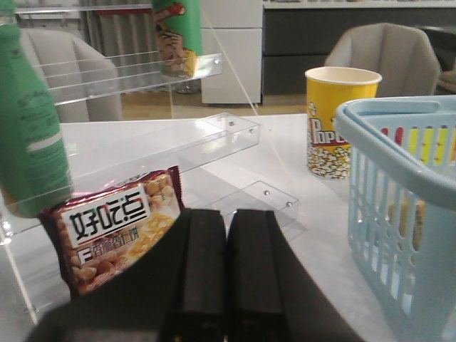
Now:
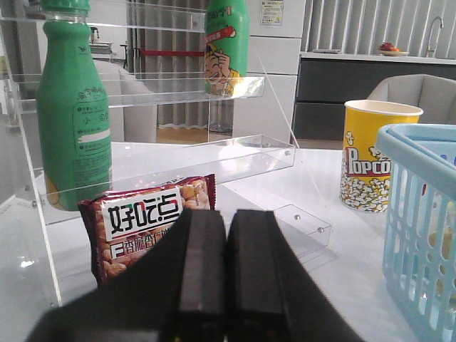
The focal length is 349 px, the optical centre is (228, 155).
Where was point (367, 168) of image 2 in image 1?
[330, 138]
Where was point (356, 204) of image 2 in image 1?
[323, 173]
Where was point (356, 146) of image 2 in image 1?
[319, 117]
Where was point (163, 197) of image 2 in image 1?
[126, 197]
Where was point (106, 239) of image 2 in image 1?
[72, 246]
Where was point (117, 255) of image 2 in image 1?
[85, 260]
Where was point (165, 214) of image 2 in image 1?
[131, 214]
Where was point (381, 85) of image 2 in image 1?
[344, 39]
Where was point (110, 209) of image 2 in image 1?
[71, 217]
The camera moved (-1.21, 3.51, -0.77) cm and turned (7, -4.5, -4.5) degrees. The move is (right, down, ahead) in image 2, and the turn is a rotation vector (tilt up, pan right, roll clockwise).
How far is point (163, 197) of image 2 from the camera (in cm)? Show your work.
In image 1: (126, 197)
Lens distortion: small
With the camera's turn undone = (126, 197) rotated by (-7, 4.5, 4.5) degrees = (149, 233)
Disparity in y = 233 − 197 = 36 px
Pixels from centre = 233 − 155 = 78 px
Depth = (focal length × move down − pixels from centre × move ahead) ÷ disparity = (349 × 3.51 − 78 × (-0.77)) ÷ 36 = (1224.99 − (-60.06)) ÷ 36 = 1285.05 ÷ 36 = 35.7 cm
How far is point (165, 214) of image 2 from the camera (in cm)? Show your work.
In image 1: (131, 214)
Lens distortion: small
With the camera's turn undone = (131, 214) rotated by (-7, 4.5, 4.5) degrees = (152, 250)
Disparity in y = 250 − 214 = 36 px
Pixels from centre = 250 − 155 = 95 px
Depth = (focal length × move down − pixels from centre × move ahead) ÷ disparity = (349 × 3.51 − 95 × (-0.77)) ÷ 36 = (1224.99 − (-73.15)) ÷ 36 = 1298.14 ÷ 36 = 36.1 cm
